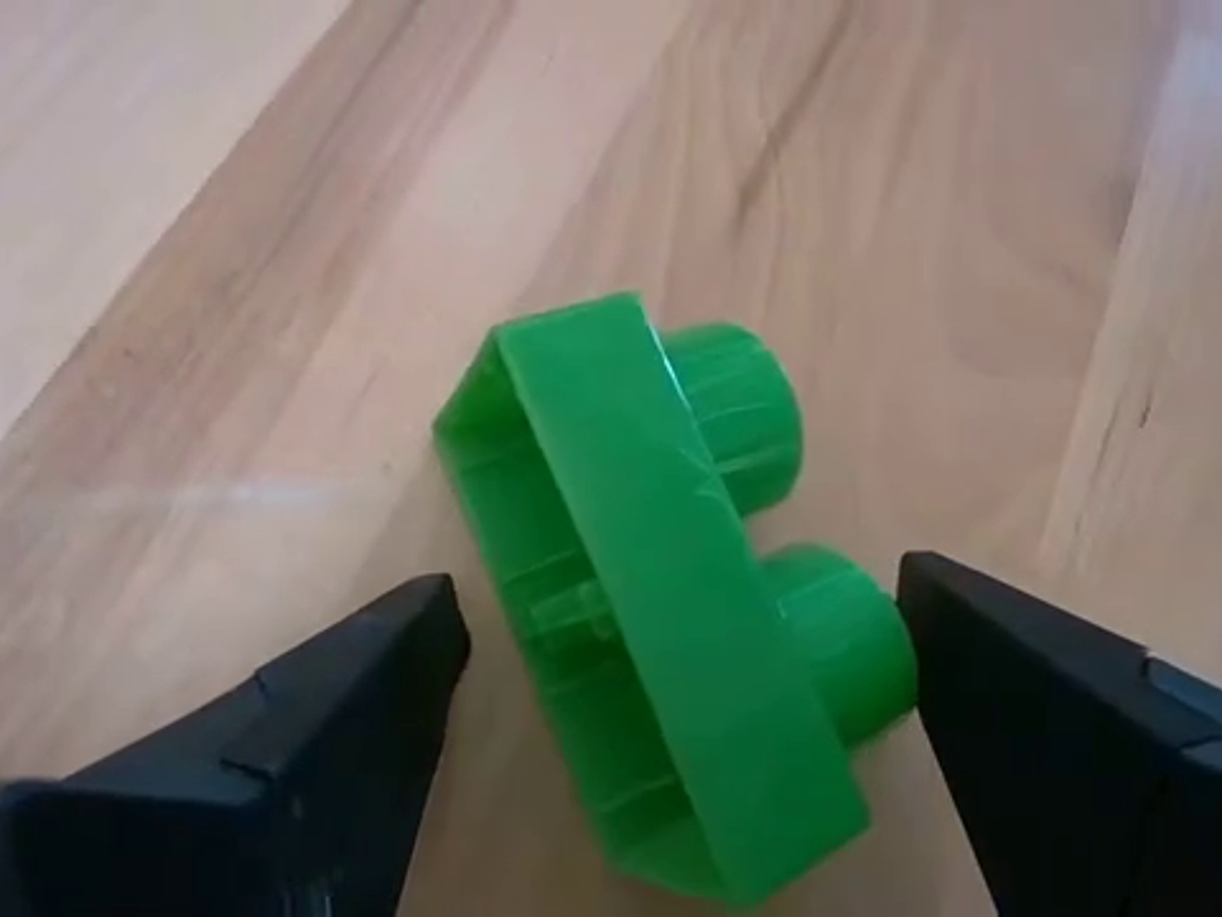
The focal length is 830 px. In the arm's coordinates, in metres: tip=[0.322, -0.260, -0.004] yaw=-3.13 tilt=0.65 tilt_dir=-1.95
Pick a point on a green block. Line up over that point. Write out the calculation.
Green block: pixel (665, 612)
Where the gripper would land: (645, 611)
Gap right in the image ≈ -0.011 m (as if seen from straight overhead; perspective puts the point's pixel right of the landing spot)
Gap up in the image ≈ -0.003 m
Image right, in the arm's axes = (cos(yaw), sin(yaw)) = (cos(-3.13), sin(-3.13)) = (-1.000, -0.012)
Image up, in the arm's axes = (-sin(yaw), cos(yaw)) = (0.012, -1.000)
Move = gap right × image right + gap up × image up = -0.011 × (-1.000, -0.012) + (-0.003) × (0.012, -1.000) = (0.011, 0.003) m
Goal = tip + move = (0.322, -0.260) + (0.011, 0.003) = (0.333, -0.257) m
Length of the move = √(0.011² + 0.003²) = 0.011 m
Lined up before moving (within 0.02 m)? 0.011 < 0.02, so yes
